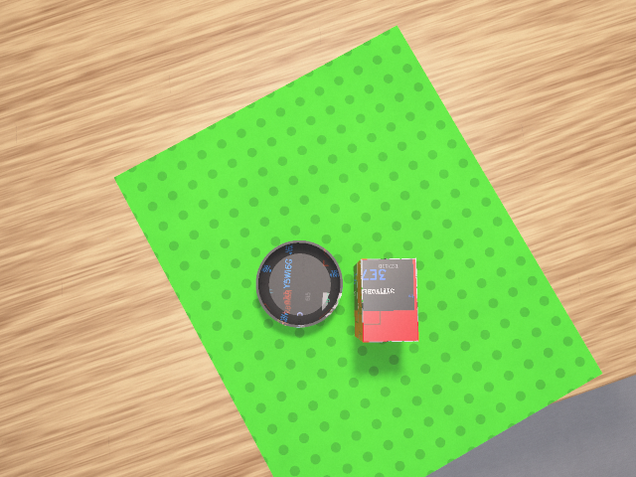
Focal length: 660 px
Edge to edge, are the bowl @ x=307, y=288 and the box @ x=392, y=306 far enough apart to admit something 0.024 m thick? nope
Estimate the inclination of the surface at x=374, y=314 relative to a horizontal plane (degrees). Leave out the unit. 0
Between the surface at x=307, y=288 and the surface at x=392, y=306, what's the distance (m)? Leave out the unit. 0.126
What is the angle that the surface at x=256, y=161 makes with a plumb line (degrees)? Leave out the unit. 90
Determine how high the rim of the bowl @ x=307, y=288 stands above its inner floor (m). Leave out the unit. 0.024
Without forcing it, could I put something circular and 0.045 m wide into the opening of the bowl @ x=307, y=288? yep
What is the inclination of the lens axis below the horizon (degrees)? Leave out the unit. 84
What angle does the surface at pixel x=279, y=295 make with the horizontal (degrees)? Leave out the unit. 0
